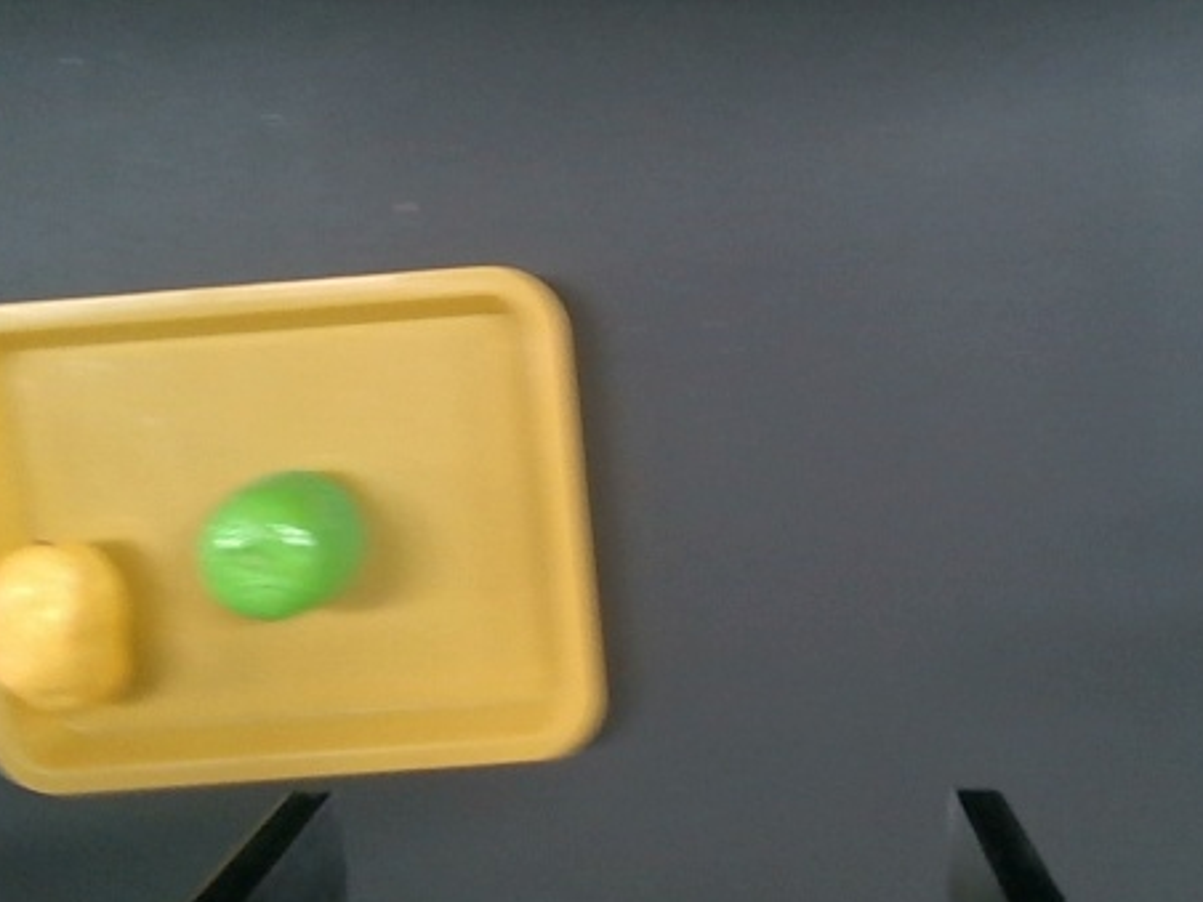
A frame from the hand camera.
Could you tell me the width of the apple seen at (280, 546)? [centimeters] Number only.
8.1
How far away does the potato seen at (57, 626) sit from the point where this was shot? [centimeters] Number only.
52.0
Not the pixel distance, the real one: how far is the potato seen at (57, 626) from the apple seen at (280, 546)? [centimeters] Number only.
12.7
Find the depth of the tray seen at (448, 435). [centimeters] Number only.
55.9
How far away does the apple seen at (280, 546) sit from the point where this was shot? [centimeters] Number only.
51.1
